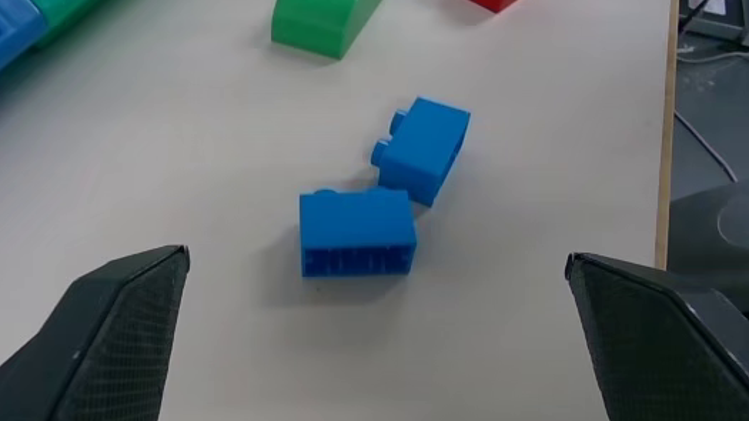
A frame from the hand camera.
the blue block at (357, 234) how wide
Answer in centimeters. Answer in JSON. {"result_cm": 3.1}
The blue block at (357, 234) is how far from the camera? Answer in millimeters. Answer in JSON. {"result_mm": 155}
